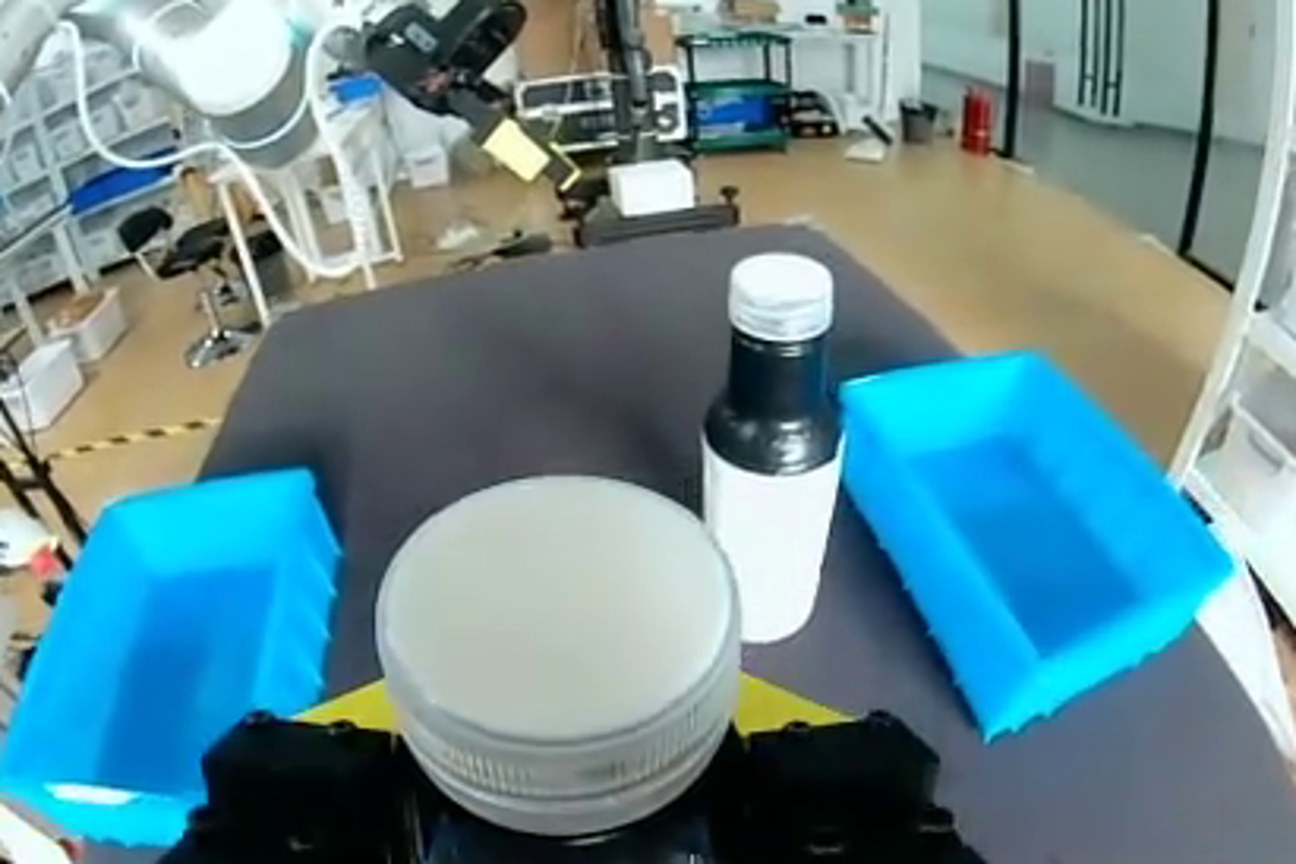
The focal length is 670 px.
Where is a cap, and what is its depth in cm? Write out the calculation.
Pixel: (780, 291)
Opposite edges: (729, 297), (830, 297)
Apparent size = 830 - 729 = 101 px
True size: about 3.8 cm
Distance = focal length * true size / apparent size = 670 * 3.8 / 101 = 25.2 cm
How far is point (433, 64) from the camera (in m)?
0.423
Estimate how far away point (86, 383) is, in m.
2.343
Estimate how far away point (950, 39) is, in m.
3.654
